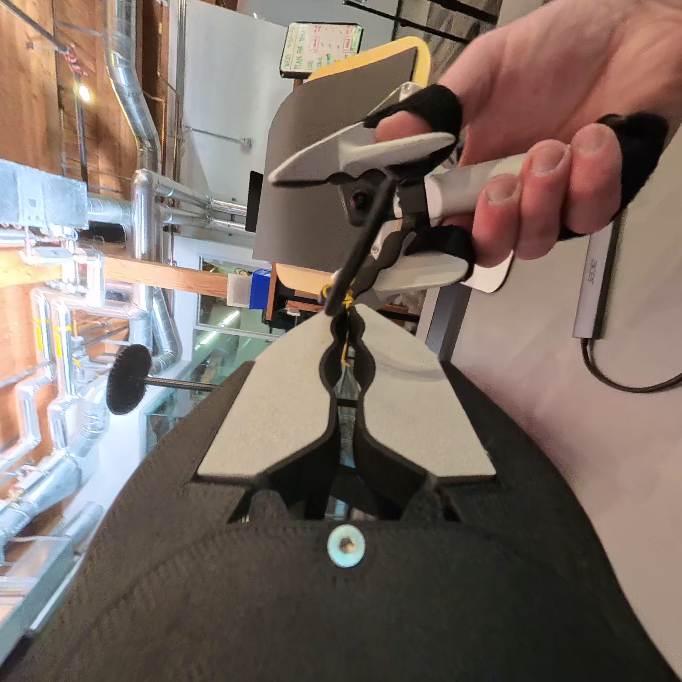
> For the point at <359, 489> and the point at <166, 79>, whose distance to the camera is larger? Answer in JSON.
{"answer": "point at <166, 79>"}
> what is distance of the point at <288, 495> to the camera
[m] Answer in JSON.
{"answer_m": 0.07}
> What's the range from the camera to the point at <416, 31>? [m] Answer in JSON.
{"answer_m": 3.94}
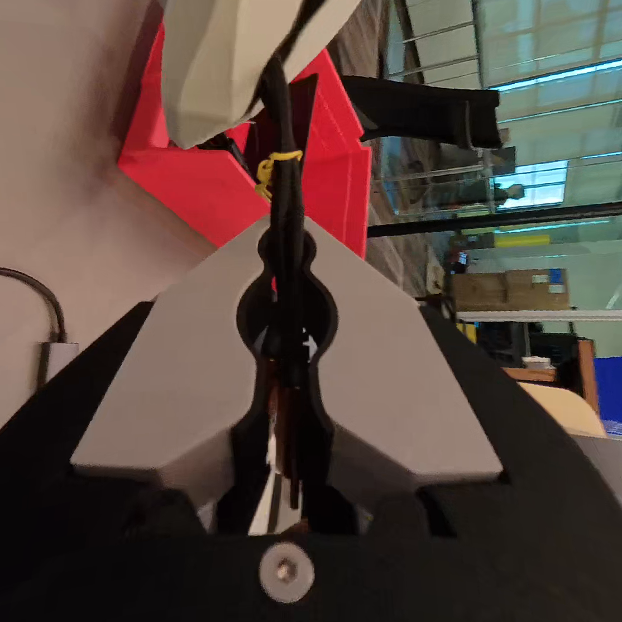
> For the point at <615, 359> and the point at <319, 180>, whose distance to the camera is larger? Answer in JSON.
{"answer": "point at <615, 359>"}
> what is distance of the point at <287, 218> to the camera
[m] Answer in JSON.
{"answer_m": 0.11}
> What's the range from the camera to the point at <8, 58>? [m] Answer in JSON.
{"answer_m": 0.23}
